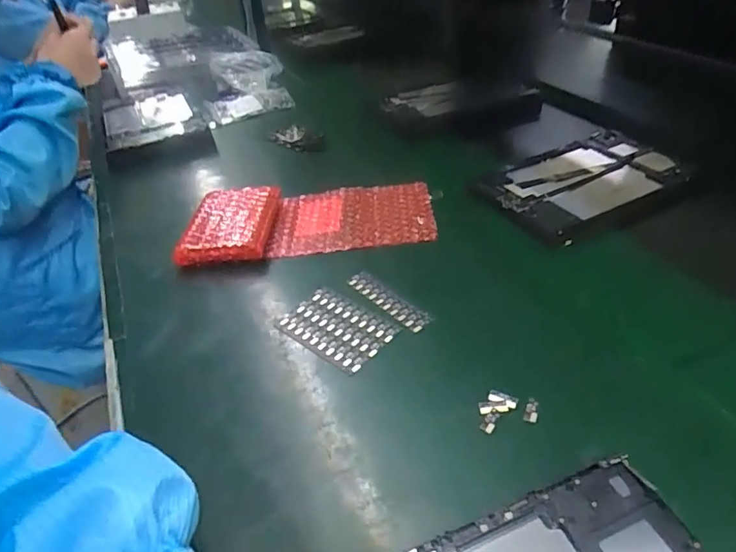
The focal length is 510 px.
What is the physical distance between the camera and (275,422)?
38.9 centimetres

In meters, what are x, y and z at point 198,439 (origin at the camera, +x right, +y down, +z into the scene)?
(-0.125, 0.121, 0.384)

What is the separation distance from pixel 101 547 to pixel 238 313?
247mm

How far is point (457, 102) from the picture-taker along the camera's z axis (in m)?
0.896

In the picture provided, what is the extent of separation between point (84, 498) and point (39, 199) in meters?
0.583

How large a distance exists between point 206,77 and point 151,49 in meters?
0.206

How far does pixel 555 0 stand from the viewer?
1315 mm

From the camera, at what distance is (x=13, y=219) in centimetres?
69.8

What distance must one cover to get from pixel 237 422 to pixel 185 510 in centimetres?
9.3

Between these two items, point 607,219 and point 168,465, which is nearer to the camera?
point 168,465

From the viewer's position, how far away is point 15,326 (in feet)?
2.703

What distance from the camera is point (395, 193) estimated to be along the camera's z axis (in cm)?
62.5

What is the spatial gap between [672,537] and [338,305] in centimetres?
30.3

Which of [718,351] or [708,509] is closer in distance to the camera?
[708,509]

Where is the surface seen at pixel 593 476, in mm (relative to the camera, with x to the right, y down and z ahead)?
(131, 117, 295)

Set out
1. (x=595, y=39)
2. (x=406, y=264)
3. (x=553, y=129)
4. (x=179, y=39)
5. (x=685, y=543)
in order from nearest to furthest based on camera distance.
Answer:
(x=685, y=543), (x=406, y=264), (x=553, y=129), (x=179, y=39), (x=595, y=39)

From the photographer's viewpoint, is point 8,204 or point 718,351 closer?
point 718,351

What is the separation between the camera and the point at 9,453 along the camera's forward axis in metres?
0.306

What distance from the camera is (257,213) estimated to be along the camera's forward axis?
598mm

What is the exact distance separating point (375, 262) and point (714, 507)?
13.58 inches

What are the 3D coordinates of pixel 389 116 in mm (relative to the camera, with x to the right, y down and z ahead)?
(37, -270, 869)

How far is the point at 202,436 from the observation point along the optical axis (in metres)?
0.385

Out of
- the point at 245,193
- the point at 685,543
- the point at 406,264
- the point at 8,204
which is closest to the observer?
the point at 685,543
